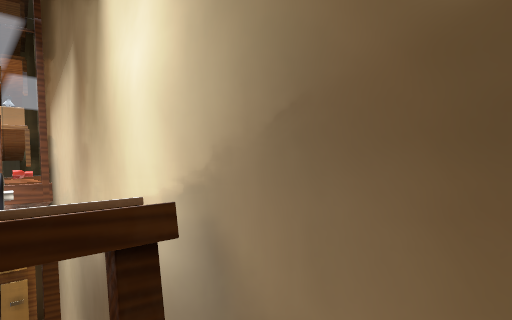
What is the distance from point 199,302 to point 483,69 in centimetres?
46.9

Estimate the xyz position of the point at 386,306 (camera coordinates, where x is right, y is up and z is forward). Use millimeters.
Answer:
(103, -115, 246)

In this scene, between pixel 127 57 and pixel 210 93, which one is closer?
pixel 210 93

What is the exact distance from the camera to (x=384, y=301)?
0.25m

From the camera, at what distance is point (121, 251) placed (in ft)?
1.31

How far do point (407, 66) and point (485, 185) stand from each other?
0.10 metres

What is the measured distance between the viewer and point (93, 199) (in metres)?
1.09

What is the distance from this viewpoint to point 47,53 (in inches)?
84.27

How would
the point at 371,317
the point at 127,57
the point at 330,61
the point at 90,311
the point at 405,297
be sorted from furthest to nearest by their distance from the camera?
the point at 90,311
the point at 127,57
the point at 330,61
the point at 371,317
the point at 405,297

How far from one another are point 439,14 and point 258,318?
0.35 meters

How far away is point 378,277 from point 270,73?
0.749 feet

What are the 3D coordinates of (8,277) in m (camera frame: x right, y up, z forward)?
(-1.394, -0.662, 1.760)

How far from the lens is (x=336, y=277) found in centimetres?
28.3

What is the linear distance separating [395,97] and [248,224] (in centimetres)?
22.7

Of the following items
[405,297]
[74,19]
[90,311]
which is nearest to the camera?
[405,297]

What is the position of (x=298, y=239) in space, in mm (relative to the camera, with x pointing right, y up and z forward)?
(43, -81, 319)

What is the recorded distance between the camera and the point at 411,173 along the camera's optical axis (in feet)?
0.75

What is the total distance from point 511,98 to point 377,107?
84mm

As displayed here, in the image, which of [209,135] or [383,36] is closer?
[383,36]

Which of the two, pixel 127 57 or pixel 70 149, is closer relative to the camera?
pixel 127 57

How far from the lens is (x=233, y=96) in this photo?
15.90 inches

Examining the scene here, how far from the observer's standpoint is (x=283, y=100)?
1.087ft

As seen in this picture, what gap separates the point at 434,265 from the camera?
0.712 feet
